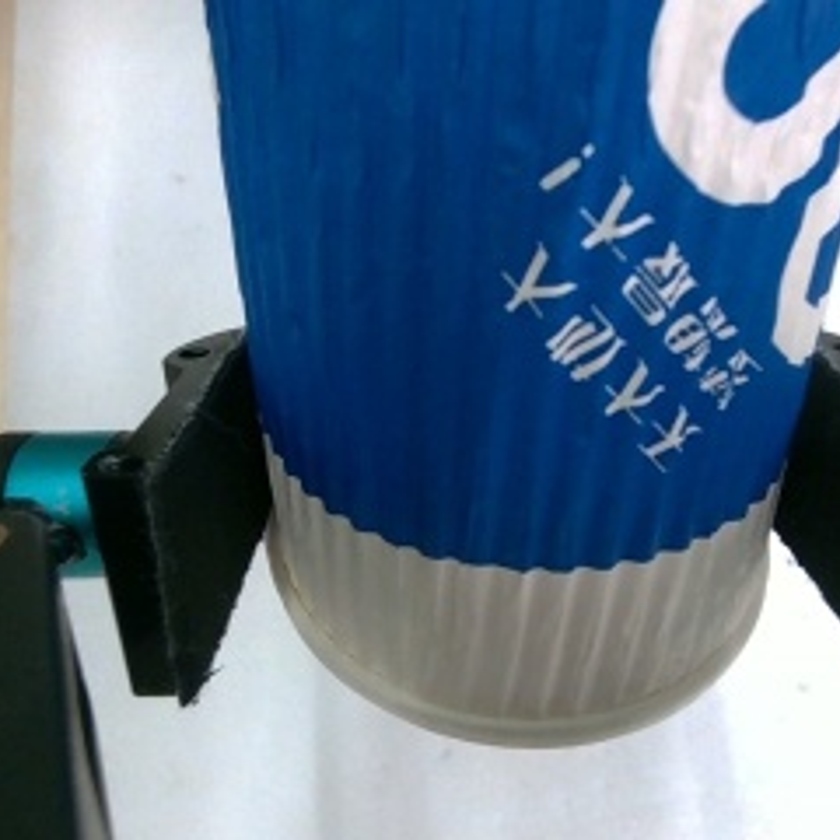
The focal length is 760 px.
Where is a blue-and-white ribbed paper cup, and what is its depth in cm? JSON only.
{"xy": [540, 176], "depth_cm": 5.8}
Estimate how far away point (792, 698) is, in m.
0.194
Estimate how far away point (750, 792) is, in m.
0.185
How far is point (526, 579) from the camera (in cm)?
7.8
